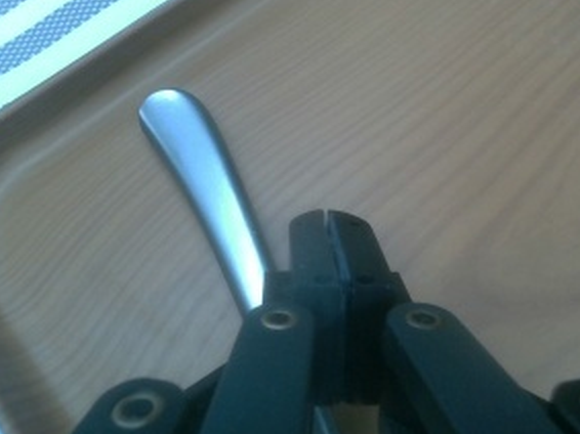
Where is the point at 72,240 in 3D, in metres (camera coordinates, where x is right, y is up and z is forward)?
(-0.058, -0.006, 0.118)

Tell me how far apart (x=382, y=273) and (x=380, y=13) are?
99 millimetres

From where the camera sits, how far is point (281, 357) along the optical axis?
62 mm

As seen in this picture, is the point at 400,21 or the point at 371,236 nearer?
the point at 371,236

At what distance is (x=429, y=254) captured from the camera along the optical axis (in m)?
0.116

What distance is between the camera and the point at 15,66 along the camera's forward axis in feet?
0.470

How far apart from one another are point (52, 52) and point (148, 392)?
13.1cm

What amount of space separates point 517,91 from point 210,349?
4.51 inches

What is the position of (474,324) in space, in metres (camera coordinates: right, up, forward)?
(0.046, -0.027, 0.110)

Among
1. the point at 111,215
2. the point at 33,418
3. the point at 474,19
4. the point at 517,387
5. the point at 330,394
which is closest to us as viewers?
the point at 517,387

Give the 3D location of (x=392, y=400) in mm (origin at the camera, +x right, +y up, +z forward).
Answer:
(17, -30, 73)

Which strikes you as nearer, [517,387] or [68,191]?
[517,387]

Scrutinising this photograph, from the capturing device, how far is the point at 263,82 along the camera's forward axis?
135 mm

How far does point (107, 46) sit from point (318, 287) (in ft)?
0.332

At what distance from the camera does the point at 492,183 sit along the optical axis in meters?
0.123

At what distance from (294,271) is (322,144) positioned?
5.6 centimetres

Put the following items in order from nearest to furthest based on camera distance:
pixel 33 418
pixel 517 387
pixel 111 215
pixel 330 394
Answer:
pixel 517 387
pixel 330 394
pixel 33 418
pixel 111 215

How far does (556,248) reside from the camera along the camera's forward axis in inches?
4.59

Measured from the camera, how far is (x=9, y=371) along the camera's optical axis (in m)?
0.102

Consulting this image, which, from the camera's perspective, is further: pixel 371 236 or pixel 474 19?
pixel 474 19

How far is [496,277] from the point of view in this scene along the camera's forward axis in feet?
0.375

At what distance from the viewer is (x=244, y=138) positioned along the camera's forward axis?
129mm
